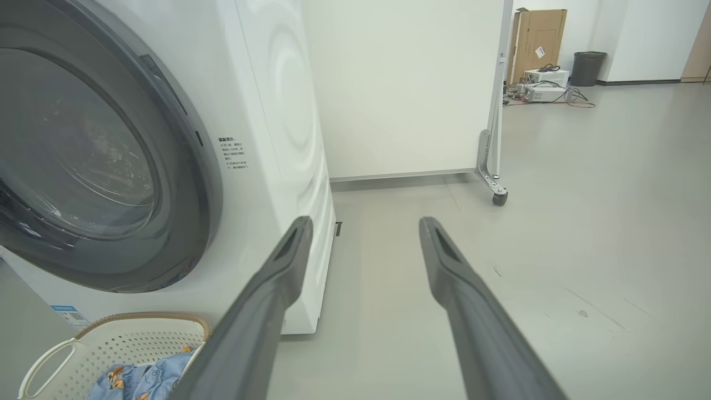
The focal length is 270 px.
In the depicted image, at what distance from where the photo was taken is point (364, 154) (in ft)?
3.34

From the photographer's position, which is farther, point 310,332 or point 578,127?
point 578,127

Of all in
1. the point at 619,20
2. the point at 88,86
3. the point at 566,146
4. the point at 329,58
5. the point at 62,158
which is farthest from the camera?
the point at 619,20

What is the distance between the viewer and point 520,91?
2139 mm

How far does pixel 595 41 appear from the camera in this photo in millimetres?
2203

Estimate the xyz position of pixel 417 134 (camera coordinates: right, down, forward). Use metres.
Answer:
(0.226, -0.308, 0.973)

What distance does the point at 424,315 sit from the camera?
0.62 m

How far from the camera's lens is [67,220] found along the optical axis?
443mm

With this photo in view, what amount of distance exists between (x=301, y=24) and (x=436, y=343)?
0.76 meters

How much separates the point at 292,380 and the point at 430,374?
26.7 cm

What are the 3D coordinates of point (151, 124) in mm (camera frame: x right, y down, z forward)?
(-235, -111, 309)

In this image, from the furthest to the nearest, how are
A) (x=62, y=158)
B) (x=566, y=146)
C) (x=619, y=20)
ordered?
(x=619, y=20) > (x=566, y=146) > (x=62, y=158)

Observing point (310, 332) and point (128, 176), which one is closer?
point (128, 176)

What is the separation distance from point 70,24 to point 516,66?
301.7 cm

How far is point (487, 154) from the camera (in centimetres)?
100.8

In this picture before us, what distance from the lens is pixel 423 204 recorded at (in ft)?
3.31

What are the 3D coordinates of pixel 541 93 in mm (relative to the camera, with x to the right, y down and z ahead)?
(1393, -942, 1985)

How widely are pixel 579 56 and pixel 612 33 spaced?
0.26m

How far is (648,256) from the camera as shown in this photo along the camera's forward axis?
679 millimetres

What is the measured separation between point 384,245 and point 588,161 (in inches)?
40.81

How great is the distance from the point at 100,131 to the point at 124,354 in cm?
45.2

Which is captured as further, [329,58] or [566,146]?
[566,146]

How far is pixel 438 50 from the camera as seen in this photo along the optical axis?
0.82 metres
